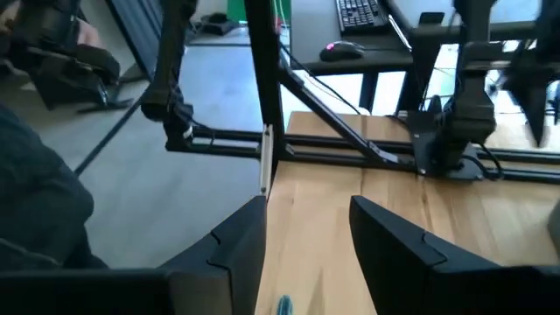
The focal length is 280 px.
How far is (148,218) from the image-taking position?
158.2 centimetres

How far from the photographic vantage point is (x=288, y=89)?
1.700 feet

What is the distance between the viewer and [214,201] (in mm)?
1625

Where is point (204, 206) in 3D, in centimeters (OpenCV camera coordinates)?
(-45.7, 27.3, 160.6)

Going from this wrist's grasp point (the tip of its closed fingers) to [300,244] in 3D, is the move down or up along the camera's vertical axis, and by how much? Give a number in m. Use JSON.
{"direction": "down", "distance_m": 0.139}

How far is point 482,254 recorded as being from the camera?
0.483m

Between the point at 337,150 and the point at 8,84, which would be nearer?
the point at 337,150

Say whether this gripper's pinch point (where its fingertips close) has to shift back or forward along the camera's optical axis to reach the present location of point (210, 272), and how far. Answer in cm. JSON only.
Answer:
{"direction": "back", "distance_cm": 5.4}

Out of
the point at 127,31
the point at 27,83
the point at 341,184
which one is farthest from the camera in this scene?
the point at 27,83

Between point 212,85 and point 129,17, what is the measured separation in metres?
0.834

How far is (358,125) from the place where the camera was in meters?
0.730

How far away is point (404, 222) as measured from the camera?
0.082 m

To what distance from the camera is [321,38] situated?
92.9 cm

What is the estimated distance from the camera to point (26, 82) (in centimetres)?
288.0

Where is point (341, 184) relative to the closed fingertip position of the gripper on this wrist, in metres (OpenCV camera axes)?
(0.110, 0.036, 0.499)

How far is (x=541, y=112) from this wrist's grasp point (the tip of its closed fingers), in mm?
299

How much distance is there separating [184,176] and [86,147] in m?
0.929

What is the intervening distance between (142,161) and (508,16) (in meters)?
1.994

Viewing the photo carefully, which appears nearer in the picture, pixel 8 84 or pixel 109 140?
pixel 109 140

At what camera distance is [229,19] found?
331.4 centimetres

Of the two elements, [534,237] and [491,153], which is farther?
[491,153]

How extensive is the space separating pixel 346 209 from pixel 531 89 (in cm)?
35.3

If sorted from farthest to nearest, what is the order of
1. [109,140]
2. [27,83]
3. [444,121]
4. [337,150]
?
1. [27,83]
2. [109,140]
3. [337,150]
4. [444,121]

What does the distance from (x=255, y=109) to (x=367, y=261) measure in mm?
2219

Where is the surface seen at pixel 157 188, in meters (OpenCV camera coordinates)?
(-0.783, 0.183, 1.733)

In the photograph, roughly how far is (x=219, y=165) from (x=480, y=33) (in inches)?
60.88

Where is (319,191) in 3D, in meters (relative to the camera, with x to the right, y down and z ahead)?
(0.073, 0.068, 0.599)
